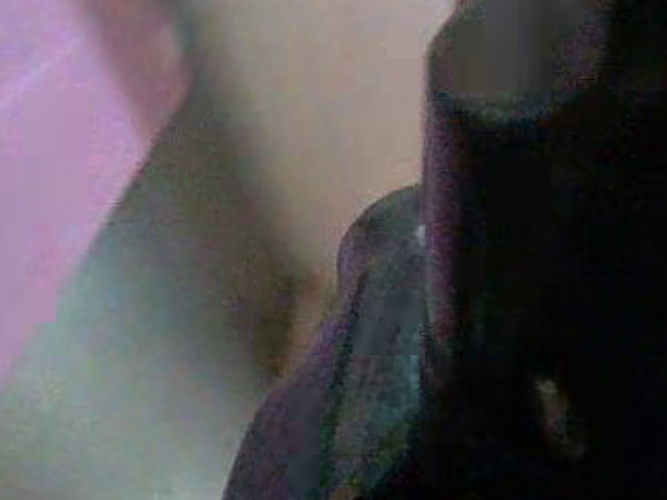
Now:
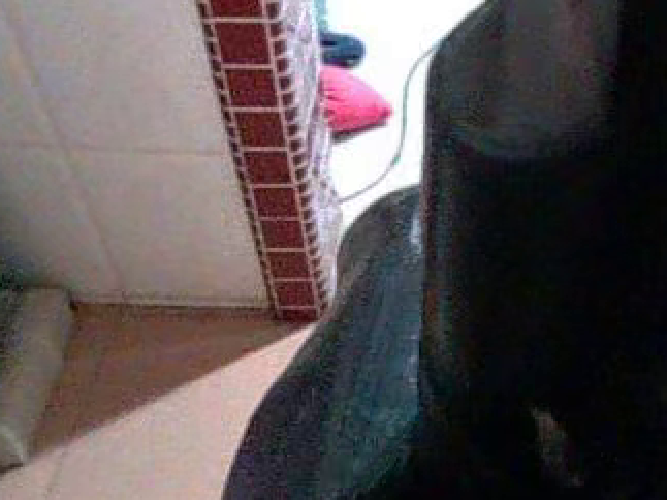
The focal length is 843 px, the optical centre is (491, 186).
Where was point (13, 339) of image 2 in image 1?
[297, 327]
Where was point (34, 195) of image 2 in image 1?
[309, 204]
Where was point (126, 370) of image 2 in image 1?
hidden
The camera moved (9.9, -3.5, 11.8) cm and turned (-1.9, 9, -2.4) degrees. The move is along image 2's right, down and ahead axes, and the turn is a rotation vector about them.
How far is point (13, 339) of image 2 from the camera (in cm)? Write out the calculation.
Same point in image 1: (297, 327)
Lens distortion: small
With the camera's turn undone = (297, 327) rotated by (1.9, -9, 2.4) degrees = (147, 293)
Disparity in x = 147 − 13 = 134 px
Pixels from centre = 147 − 491 = -344 px
Depth = (focal length × move right − pixels from centre × move ahead) / disparity = (843 × 9.9 − (-344) × 11.8) / 134 = (8345.7 − (-4059.2)) / 134 = 12404.9 / 134 = 92.6 cm
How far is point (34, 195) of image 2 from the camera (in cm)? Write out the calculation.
Same point in image 1: (309, 204)
Lens distortion: small
With the camera's turn undone = (309, 204) rotated by (1.9, -9, 2.4) degrees = (164, 165)
Disparity in x = 164 − 34 = 130 px
Pixels from centre = 164 − 491 = -327 px
Depth = (focal length × move right − pixels from centre × move ahead) / disparity = (843 × 9.9 − (-327) × 11.8) / 130 = (8345.7 − (-3858.6)) / 130 = 12204.3 / 130 = 93.9 cm
